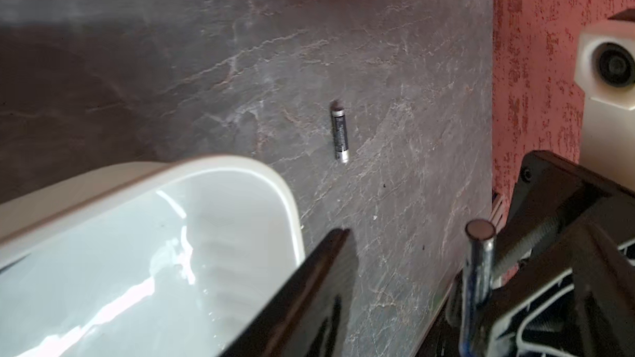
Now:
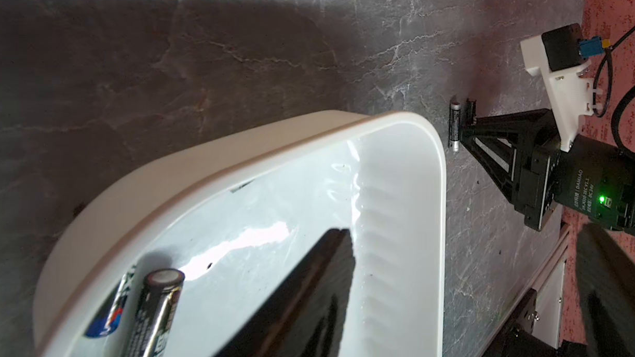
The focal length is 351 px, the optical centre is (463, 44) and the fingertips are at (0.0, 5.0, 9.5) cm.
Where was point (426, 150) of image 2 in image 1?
[261, 193]
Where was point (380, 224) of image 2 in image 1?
[230, 283]
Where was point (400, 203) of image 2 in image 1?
[247, 256]
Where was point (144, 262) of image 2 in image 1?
out of view
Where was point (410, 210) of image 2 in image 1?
[260, 263]
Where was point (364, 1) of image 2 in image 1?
[162, 7]
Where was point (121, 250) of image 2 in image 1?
out of view
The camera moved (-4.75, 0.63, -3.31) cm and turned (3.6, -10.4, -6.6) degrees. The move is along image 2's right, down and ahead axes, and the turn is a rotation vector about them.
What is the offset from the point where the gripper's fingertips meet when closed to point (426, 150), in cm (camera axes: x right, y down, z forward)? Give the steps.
Match in image 1: (261, 193)
Lens distortion: small
Corrected for the turn = (261, 193) rotated by (-3.6, 10.4, 6.6) degrees = (319, 186)
Disparity in x = 319 - 426 = -107 px
Pixels from centre = 319 - 463 = -144 px
Depth = (focal length × move right - pixels from centre × move ahead) / disparity = (351 × (-4.75) - (-144) × (-3.31)) / (-107) = (-1667.25 - 476.64) / (-107) = -2143.89 / (-107) = 20.0 cm
Right of the camera ≈ -2.2 cm
Down from the camera ≈ 5.7 cm
From the fingertips = (right, down, depth) - fingertips = (-2.2, 5.7, 20.0) - (0.0, 5.0, 9.5) = (-2.2, 0.7, 10.5) cm
Is that point where the fingertips would close? no
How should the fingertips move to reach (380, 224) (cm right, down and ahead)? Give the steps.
Match in image 1: (230, 283)
Lens distortion: small
Corrected for the turn = (230, 283) rotated by (-3.6, 10.4, 6.6) degrees = (281, 266)
Disparity in x = 281 - 380 = -99 px
Pixels from centre = 281 - 463 = -182 px
Depth = (focal length × move right - pixels from centre × move ahead) / disparity = (351 × (-4.75) - (-182) × (-3.31)) / (-99) = (-1667.25 - 602.42) / (-99) = -2269.67 / (-99) = 22.9 cm
Right of the camera ≈ -5.4 cm
Down from the camera ≈ 11.1 cm
From the fingertips = (right, down, depth) - fingertips = (-5.4, 11.1, 22.9) - (0.0, 5.0, 9.5) = (-5.4, 6.1, 13.4) cm
Is that point where the fingertips would close? no
